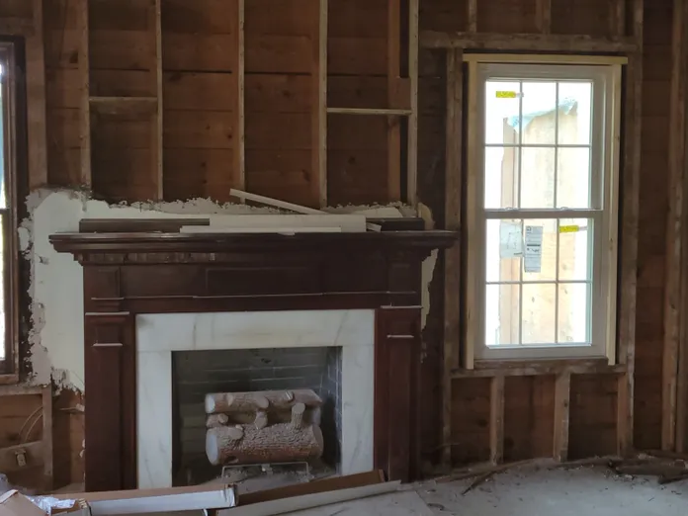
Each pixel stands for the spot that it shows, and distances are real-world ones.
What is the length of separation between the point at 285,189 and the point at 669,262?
212 cm

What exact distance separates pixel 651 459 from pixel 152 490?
2.67 meters

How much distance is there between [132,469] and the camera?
358cm

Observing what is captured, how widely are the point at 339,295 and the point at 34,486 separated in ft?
5.88

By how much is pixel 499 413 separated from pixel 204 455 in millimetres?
1576

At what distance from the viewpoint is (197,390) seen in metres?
3.87

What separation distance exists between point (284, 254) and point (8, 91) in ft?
4.99

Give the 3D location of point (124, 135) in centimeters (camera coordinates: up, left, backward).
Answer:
(60, 107, -370)

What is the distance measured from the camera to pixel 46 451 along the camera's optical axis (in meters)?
3.72

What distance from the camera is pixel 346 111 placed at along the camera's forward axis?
3.83 m

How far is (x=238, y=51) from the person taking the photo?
147 inches

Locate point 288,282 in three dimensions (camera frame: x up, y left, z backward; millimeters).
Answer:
(-116, 269, -3671)

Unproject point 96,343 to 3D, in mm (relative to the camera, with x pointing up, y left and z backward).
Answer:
(-395, 1145, -3497)

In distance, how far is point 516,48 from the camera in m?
4.01

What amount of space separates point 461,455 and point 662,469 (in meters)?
1.03

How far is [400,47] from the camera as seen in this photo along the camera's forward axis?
3.91 metres

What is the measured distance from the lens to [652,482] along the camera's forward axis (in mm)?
3955

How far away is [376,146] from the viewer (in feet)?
12.9
